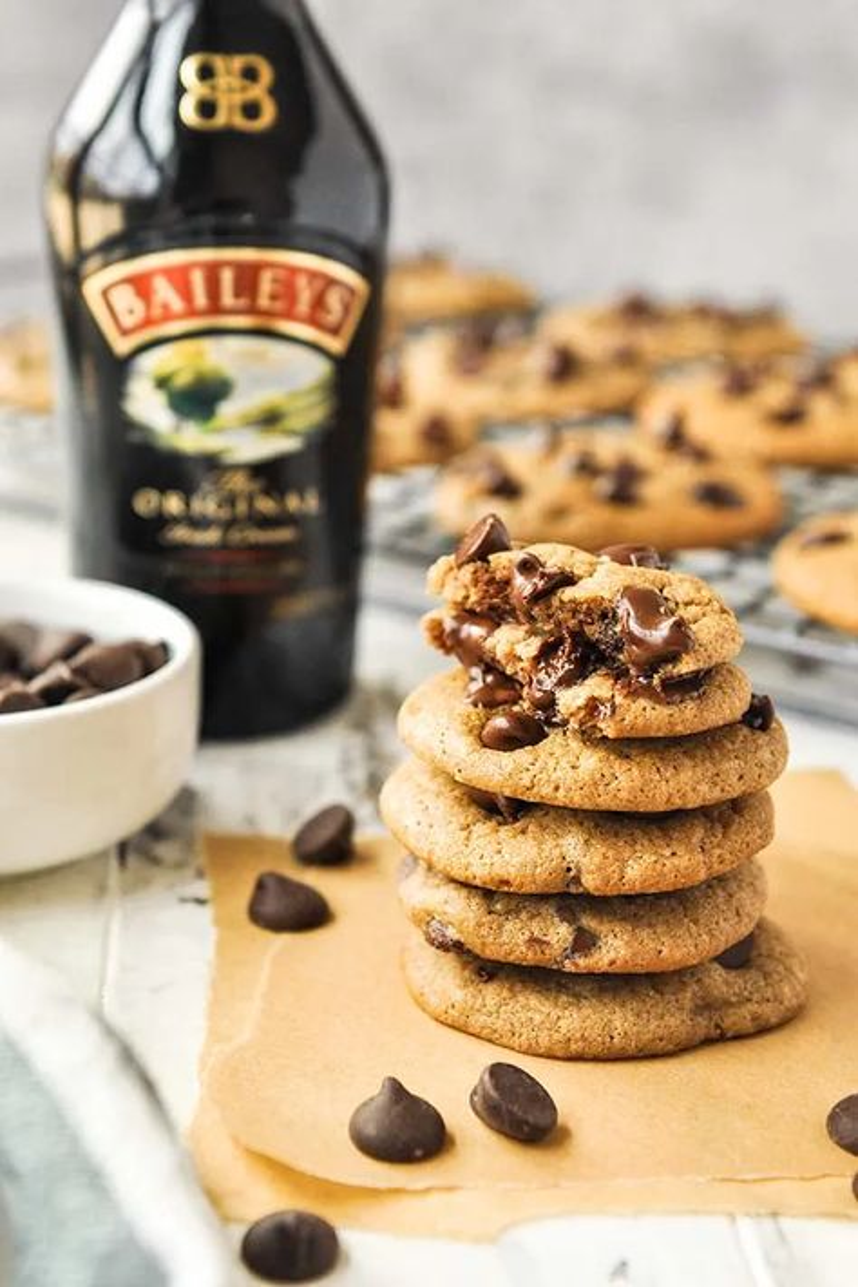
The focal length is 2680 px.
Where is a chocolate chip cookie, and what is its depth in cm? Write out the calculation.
Pixel: (610, 1001)
Edges: (419, 1001), (802, 998)
Span in pixels = √((802 - 419)² + (1001 - 998)²) = 383 px
True span ≈ 6.2 cm
Distance from the camera = focal length × true span / span in pixels = 2680 × 6.2 / 383 = 43.4 cm
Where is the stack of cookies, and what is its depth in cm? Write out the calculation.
Pixel: (589, 810)
Edges: (545, 549), (627, 1054)
Span in pixels = √((627 - 545)² + (1054 - 549)²) = 512 px
True span ≈ 8.2 cm
Distance from the camera = focal length × true span / span in pixels = 2680 × 8.2 / 512 = 42.9 cm
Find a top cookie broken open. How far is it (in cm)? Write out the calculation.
Pixel: (587, 639)
Edges: (431, 592), (746, 683)
Span in pixels = √((746 - 431)² + (683 - 592)²) = 328 px
True span ≈ 5.2 cm
Distance from the camera = focal length × true span / span in pixels = 2680 × 5.2 / 328 = 42.5 cm
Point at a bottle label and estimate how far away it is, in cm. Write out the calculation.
Pixel: (232, 413)
Edges: (221, 247), (243, 594)
Span in pixels = √((243 - 221)² + (594 - 247)²) = 348 px
True span ≈ 7.0 cm
Distance from the camera = focal length × true span / span in pixels = 2680 × 7.0 / 348 = 53.9 cm
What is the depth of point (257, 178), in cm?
51.8
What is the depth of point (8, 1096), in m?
0.40
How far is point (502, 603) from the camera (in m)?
0.44
